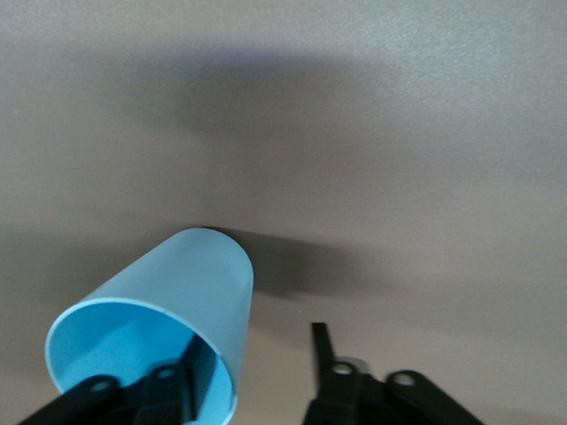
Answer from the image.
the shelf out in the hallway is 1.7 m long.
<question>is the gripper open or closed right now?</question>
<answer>it's open, with its two fingers spread apart.</answer>
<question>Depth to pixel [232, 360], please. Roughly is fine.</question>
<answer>13 cm</answer>
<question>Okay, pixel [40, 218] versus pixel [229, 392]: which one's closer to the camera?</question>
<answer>pixel [229, 392]</answer>
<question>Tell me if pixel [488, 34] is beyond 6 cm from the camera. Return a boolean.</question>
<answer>true</answer>
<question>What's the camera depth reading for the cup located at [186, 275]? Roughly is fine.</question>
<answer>15 cm</answer>
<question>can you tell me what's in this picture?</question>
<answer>a light blue cup lies on its side on a plain greyish surface, with two black gripper fingers at the bottom edge, the left one overlapping the cup's opening.</answer>
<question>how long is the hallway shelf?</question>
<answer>1.7 m long</answer>
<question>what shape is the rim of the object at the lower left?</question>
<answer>round</answer>
